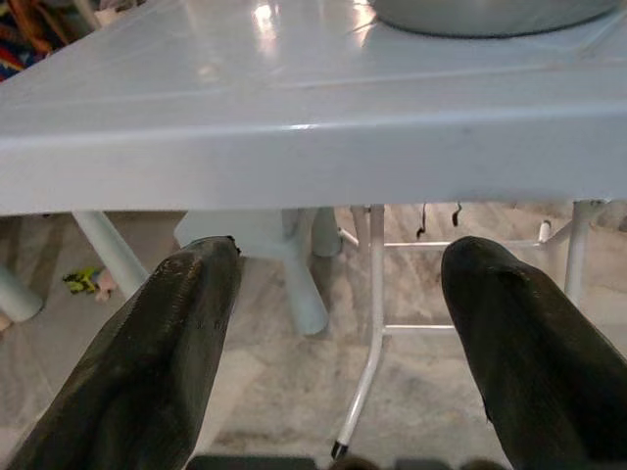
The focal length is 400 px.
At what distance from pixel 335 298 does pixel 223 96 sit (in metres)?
0.891

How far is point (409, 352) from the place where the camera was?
3.011 feet

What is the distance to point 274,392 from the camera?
2.911 ft

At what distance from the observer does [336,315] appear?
3.308 feet

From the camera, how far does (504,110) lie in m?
0.145

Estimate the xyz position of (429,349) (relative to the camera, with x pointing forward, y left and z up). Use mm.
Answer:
(918, -257, -261)

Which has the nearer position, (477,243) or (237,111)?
(477,243)

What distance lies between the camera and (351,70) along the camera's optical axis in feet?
0.636

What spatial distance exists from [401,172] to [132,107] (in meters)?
0.134

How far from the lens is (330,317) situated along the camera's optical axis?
1.006m

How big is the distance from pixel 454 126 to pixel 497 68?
4.7cm

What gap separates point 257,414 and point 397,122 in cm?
83.8

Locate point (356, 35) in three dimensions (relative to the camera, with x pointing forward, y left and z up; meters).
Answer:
(0.232, -0.023, 0.116)

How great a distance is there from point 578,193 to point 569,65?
54 millimetres

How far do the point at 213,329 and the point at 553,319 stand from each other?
2.39 inches

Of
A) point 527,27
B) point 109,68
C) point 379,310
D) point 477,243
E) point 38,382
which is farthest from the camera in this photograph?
point 38,382

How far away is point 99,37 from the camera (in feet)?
1.097

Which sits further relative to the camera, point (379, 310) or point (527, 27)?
point (379, 310)

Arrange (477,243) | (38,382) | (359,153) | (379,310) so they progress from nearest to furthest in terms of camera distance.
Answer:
1. (477,243)
2. (359,153)
3. (379,310)
4. (38,382)

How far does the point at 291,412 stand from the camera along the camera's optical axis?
0.851 metres

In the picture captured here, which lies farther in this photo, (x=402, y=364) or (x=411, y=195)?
(x=402, y=364)

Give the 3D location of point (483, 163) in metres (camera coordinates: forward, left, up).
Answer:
(0.156, -0.065, 0.028)

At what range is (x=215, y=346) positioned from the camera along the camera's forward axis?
0.082m
